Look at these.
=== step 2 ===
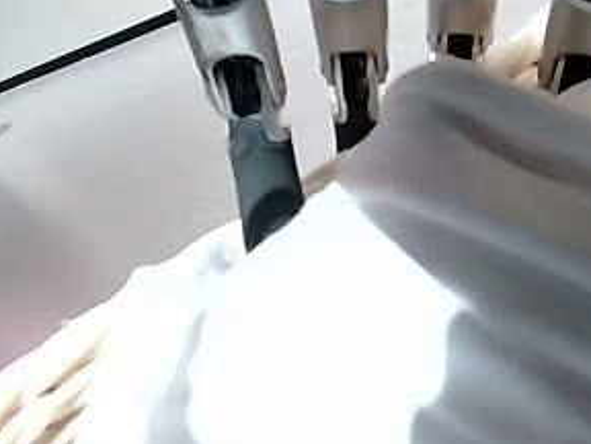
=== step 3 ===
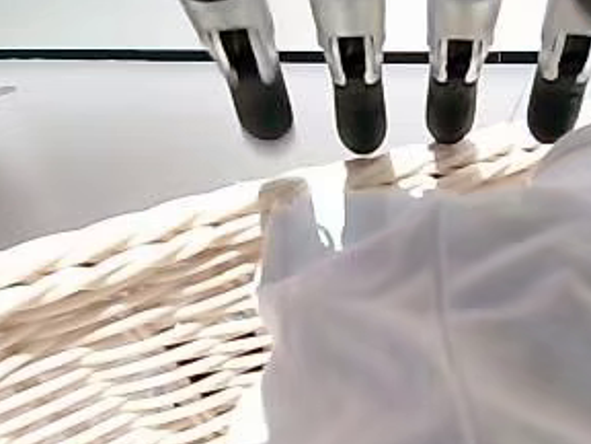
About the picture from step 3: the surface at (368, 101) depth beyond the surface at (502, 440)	5 centimetres
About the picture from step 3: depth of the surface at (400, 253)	14 centimetres
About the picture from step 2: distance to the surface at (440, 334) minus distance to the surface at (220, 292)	-2 centimetres
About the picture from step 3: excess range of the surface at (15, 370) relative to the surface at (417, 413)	6 centimetres
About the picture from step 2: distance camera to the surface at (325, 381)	9 centimetres
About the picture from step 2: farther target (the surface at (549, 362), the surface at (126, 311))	the surface at (126, 311)
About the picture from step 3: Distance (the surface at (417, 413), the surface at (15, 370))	11 centimetres
